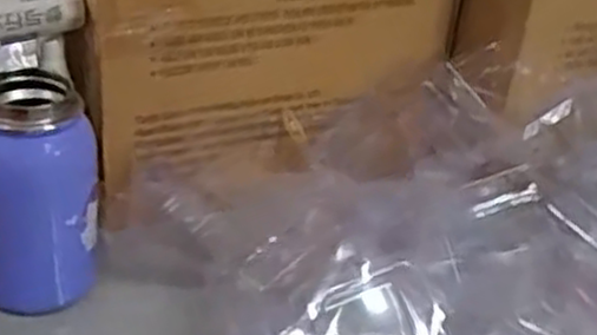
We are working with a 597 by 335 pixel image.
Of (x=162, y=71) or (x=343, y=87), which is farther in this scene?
(x=343, y=87)

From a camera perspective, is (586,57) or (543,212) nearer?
(543,212)

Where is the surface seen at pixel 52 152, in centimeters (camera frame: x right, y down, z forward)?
(-14.1, -0.8, 51.4)

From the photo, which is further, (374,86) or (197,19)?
(374,86)

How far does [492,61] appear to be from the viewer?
0.655 meters

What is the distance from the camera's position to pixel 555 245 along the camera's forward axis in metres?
0.621

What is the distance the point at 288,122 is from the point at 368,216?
108 mm

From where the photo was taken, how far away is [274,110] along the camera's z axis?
2.164 feet

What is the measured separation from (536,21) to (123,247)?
33.4 centimetres

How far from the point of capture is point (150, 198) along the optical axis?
0.640 meters

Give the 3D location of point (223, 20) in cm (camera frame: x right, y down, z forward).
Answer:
(-5.0, -9.9, 60.1)

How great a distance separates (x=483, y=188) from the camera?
0.610m

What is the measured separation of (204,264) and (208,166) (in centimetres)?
8.9

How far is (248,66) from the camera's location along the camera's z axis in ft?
2.071

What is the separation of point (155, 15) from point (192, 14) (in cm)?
2.7

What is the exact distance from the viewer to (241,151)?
0.665 metres

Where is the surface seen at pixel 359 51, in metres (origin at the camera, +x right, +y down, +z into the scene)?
(0.045, -0.086, 0.662)

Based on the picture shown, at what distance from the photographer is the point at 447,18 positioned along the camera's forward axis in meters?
0.675

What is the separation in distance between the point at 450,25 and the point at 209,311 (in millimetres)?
283

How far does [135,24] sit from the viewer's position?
1.861 feet

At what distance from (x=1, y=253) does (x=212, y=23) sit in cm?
20.0
